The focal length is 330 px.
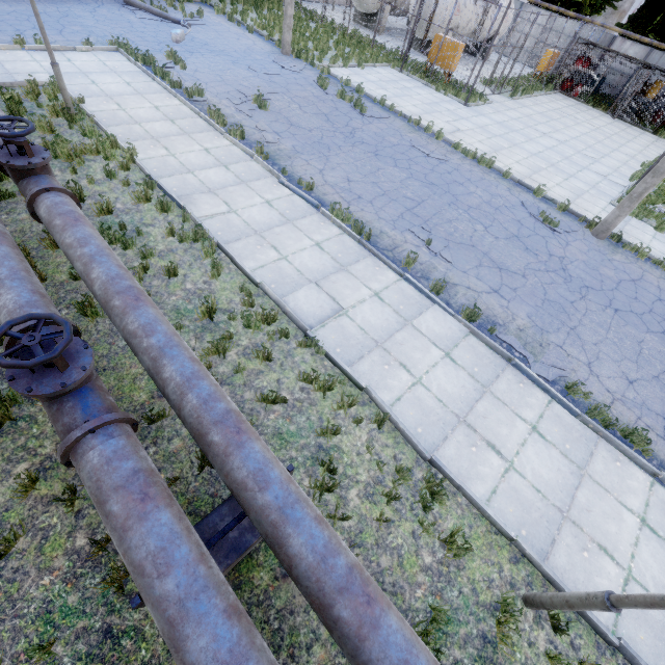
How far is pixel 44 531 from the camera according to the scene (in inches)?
150

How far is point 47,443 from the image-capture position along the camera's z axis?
436 cm

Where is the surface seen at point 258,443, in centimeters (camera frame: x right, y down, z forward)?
(-83, 123, 370)

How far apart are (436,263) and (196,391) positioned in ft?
22.7

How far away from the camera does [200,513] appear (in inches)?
166

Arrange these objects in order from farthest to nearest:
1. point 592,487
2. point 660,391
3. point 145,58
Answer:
point 145,58 > point 660,391 > point 592,487

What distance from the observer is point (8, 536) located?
3545mm

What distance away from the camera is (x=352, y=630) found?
2.87m

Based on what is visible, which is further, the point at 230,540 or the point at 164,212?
the point at 164,212

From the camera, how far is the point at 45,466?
420cm

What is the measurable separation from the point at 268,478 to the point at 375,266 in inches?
229

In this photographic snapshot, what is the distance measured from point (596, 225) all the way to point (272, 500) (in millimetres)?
13853

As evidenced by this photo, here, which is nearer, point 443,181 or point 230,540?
point 230,540

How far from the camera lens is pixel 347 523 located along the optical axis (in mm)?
4496

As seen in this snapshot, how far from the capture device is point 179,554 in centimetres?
292

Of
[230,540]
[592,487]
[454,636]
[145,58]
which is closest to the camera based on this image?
[230,540]

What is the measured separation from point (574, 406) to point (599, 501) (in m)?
1.67

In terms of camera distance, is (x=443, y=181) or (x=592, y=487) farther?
(x=443, y=181)

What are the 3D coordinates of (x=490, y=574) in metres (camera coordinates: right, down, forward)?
(2.13, 3.25, 4.47)

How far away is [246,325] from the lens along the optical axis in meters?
6.06

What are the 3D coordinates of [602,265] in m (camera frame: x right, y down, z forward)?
(8.45, -2.10, 10.42)

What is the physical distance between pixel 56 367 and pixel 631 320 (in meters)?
12.1

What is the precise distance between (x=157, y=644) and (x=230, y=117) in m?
13.5
